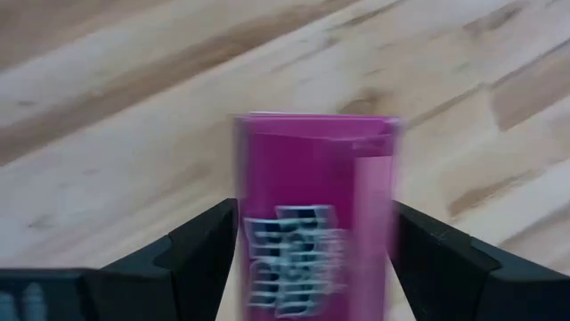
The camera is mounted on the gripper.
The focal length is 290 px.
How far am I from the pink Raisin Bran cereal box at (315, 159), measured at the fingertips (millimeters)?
34 millimeters

